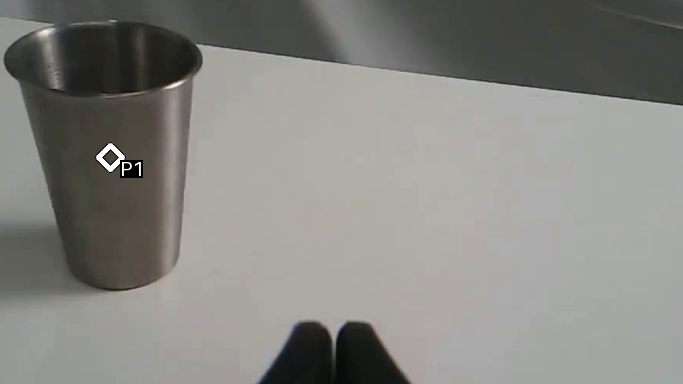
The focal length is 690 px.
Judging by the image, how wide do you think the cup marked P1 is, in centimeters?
7.3 centimeters.
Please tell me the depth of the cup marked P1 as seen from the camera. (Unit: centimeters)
32.0 centimeters.
